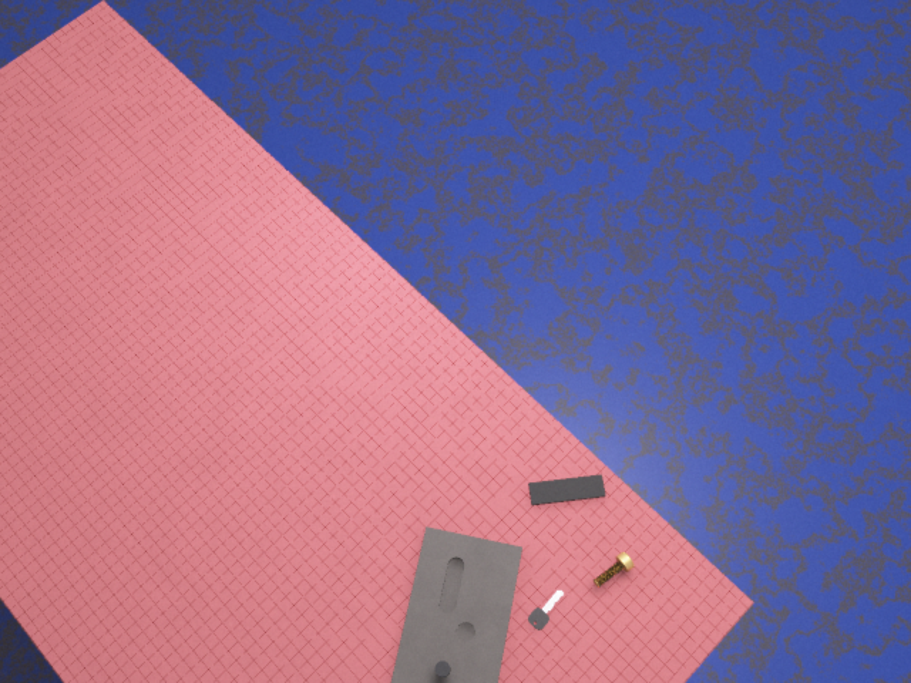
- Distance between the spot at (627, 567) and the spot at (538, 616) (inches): 4.8
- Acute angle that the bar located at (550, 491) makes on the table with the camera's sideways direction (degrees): 7
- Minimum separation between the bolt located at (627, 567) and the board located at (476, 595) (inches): 3.6
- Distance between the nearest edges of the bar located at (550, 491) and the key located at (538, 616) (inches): 4.2
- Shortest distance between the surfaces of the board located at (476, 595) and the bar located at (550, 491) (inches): 2.2
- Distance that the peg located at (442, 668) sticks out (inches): 0.7
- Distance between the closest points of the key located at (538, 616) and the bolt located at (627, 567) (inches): 1.6
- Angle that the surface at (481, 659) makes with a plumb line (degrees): 90
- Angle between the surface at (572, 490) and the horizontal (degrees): 0
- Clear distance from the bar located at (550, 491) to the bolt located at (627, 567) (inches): 2.9
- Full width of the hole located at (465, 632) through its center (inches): 0.9
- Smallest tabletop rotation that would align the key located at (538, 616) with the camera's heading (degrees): 45
